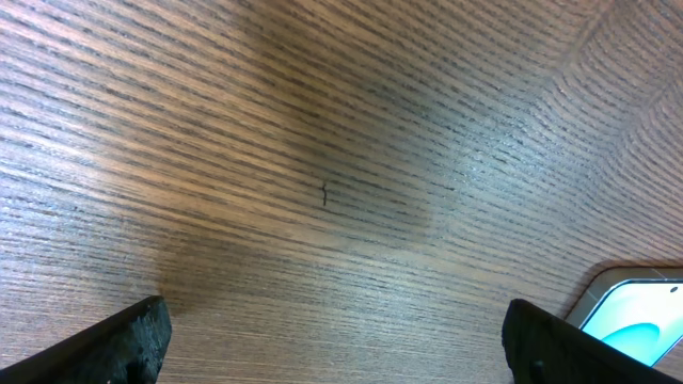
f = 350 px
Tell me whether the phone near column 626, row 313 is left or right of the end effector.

right

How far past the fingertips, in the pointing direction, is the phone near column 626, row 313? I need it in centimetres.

3.7 centimetres

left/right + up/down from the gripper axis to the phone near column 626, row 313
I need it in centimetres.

12.1 centimetres to the right and 3.6 centimetres down

